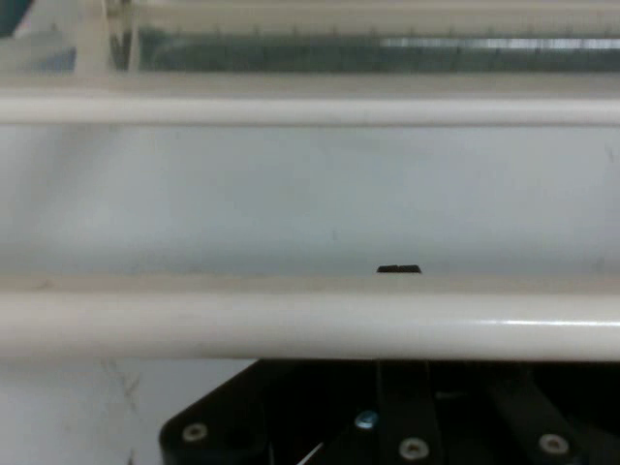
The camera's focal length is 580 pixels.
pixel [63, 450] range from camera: 28.3 cm
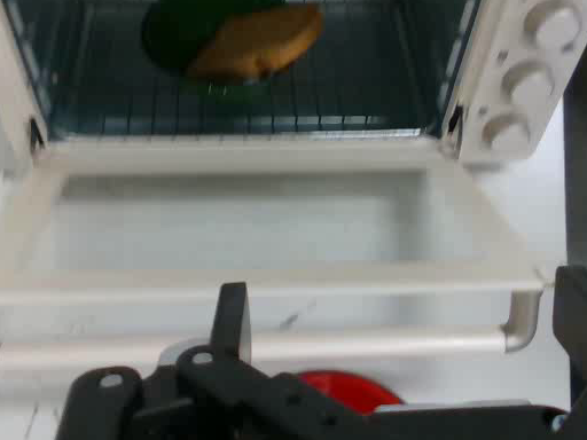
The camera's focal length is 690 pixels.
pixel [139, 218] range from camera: 66.6 cm
